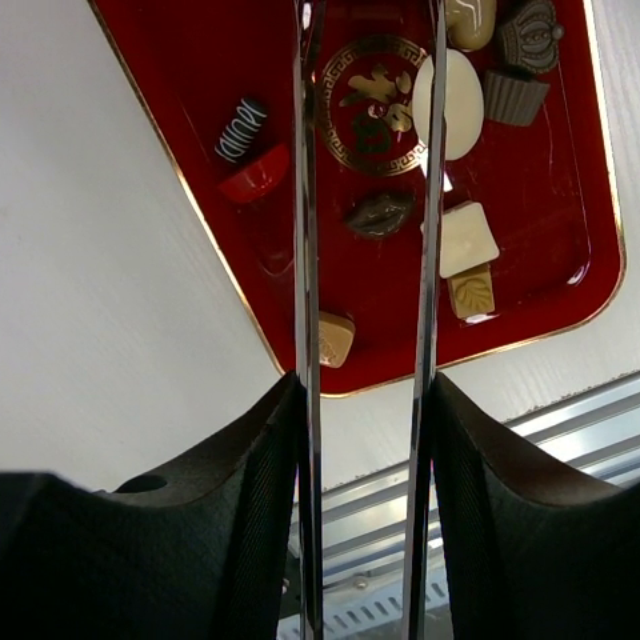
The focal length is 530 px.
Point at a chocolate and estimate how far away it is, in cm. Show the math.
Pixel: (379, 216)
Edges: (349, 226), (413, 205)
Size in pixels = sqrt((413 - 349)^2 + (226 - 205)^2) = 67 px
Actual size: about 2.9 cm
Distance from the camera = focal length * actual size / size in pixels = 530 * 2.9 / 67 = 22.9 cm
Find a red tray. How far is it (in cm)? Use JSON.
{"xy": [192, 56], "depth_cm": 20.5}
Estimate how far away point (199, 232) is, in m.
0.24
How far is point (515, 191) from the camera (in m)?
0.23
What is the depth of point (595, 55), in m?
0.19
